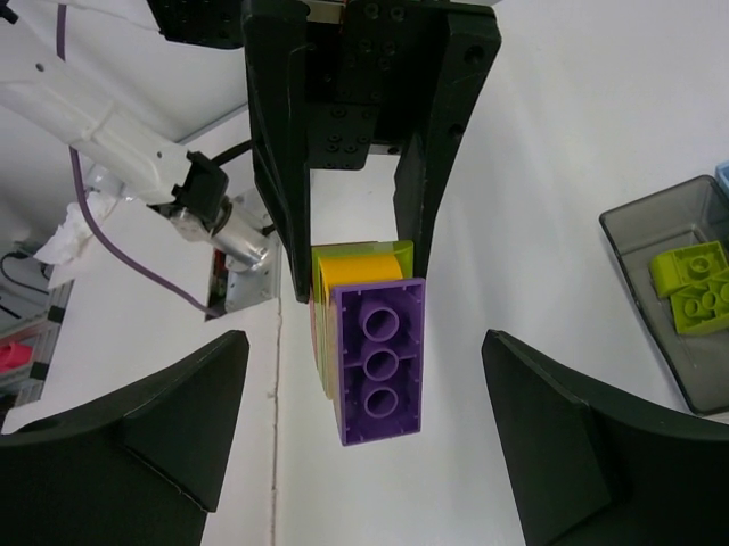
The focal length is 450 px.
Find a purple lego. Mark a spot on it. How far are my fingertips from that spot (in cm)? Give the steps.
Where the fingertips would meet: pixel (364, 343), depth ≈ 14.9 cm
Purple lego: pixel (381, 315), depth ≈ 15.7 cm
Forward = object depth - fingertip depth = 15.7 - 14.9 = 0.8 cm
Right of the fingertips ≈ 0.6 cm
Down from the fingertips ≈ -0.9 cm
Distance = √(forward² + right² + down²) = √(0.8² + 0.6² + (-0.9)²) = 1.3 cm
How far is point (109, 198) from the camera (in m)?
0.923
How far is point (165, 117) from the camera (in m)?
0.865
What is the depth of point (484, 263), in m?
0.456
